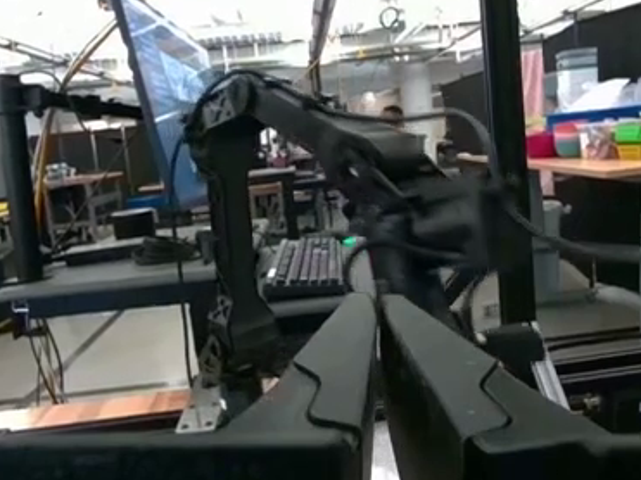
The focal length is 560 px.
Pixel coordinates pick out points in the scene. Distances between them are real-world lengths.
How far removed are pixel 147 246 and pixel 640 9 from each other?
9.867 ft

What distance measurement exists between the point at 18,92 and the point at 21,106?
2.6 centimetres

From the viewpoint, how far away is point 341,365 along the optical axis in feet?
0.25

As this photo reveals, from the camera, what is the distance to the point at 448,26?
5000mm

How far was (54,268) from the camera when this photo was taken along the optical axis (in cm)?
118.1

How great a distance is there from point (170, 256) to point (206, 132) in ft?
1.93

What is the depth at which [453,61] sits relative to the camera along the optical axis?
514.3 centimetres

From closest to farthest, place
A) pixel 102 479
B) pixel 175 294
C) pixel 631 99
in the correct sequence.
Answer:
pixel 102 479
pixel 175 294
pixel 631 99

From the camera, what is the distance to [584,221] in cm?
347.4

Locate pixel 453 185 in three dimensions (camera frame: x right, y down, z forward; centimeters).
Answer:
(9.8, -4.0, 41.2)

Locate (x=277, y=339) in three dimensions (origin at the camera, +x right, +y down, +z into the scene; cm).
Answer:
(-5.4, 12.4, 70.9)

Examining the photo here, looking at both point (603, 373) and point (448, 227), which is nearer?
point (448, 227)

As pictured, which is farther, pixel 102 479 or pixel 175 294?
pixel 175 294

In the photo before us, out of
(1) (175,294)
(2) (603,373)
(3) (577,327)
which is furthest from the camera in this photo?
(3) (577,327)

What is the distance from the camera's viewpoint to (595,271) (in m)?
3.54

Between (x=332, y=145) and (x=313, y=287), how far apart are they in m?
0.61

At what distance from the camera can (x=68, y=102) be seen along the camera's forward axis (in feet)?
3.69

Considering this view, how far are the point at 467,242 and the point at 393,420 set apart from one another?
317 mm

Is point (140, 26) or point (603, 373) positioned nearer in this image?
point (603, 373)

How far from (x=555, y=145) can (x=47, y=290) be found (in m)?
2.21

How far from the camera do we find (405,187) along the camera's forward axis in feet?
1.45

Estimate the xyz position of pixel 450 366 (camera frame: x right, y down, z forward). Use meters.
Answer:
(0.017, 0.017, 0.075)

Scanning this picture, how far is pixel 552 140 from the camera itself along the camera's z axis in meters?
2.60
